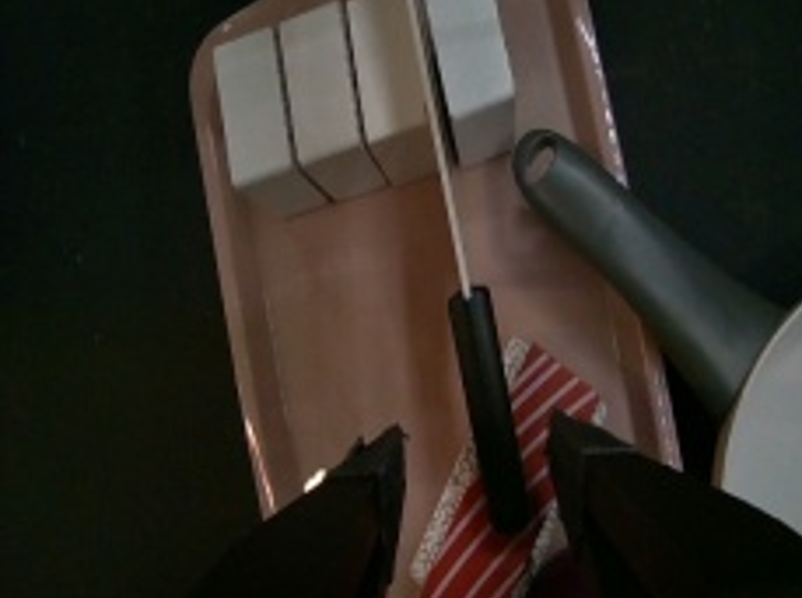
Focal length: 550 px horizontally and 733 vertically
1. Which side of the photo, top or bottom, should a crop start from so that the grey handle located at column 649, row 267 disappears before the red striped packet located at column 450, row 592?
top
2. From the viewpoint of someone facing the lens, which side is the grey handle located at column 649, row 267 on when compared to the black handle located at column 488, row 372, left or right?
left
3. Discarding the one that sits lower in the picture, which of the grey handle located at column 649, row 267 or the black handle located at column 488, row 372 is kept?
the grey handle
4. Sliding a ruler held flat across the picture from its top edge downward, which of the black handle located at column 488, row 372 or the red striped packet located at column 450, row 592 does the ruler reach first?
the black handle
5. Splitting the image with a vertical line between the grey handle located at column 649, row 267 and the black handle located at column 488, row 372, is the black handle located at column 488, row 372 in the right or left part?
left
